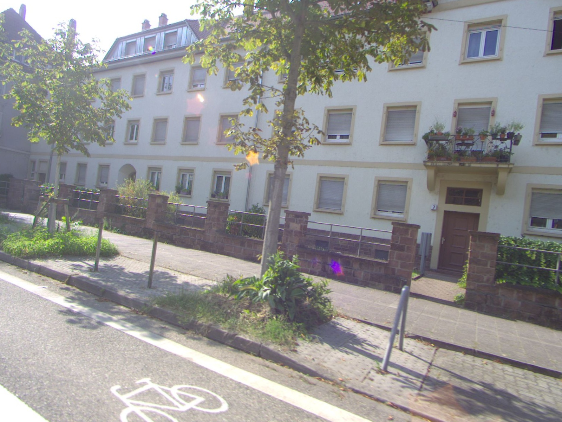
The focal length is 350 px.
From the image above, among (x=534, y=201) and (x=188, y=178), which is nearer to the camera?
(x=534, y=201)

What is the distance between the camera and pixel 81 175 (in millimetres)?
25886

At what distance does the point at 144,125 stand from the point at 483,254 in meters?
21.0

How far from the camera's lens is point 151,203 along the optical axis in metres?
12.7

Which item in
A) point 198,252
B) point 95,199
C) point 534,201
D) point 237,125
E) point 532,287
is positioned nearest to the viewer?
point 237,125

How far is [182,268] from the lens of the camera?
7.90 metres

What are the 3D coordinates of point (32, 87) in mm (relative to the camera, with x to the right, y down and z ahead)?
(-5802, -2766, 8162)

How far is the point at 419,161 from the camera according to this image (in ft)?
45.4

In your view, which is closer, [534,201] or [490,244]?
[490,244]

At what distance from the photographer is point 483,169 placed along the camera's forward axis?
1232cm

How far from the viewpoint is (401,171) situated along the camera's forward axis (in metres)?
14.1

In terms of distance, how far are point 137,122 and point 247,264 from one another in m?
17.7

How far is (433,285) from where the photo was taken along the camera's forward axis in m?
9.81

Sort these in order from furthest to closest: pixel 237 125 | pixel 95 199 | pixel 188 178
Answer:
pixel 188 178, pixel 95 199, pixel 237 125

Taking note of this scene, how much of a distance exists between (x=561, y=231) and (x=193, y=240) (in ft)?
40.1

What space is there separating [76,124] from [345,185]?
409 inches

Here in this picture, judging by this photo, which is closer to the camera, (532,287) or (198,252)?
(532,287)

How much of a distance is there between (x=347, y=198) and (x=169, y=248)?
7936 mm

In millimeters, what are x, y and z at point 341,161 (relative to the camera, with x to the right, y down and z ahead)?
(2673, -2120, 15466)

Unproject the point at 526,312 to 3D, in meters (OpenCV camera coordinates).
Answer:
(4.81, 1.91, 6.77)

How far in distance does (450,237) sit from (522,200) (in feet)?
8.49

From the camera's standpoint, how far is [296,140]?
5351 millimetres

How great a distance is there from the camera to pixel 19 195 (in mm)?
18239
